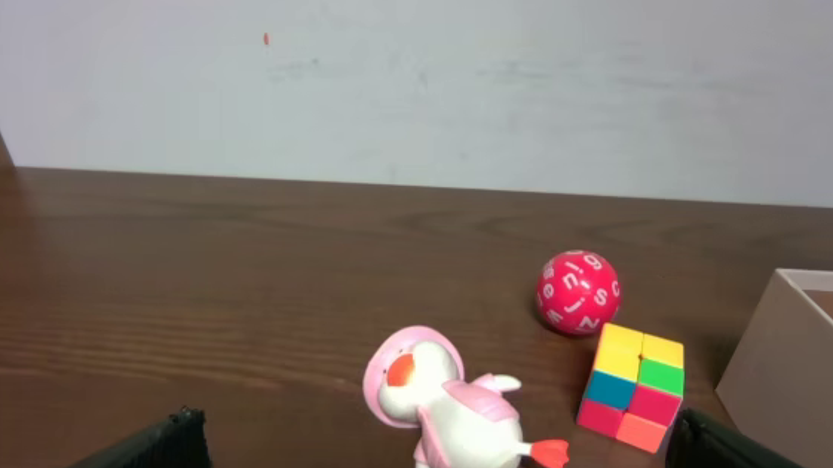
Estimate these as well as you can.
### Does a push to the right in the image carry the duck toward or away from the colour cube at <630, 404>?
toward

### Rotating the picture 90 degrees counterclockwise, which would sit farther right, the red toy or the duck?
the duck

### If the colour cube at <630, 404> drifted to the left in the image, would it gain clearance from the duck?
no

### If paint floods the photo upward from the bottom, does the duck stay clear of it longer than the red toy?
no

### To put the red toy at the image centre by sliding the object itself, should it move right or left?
left

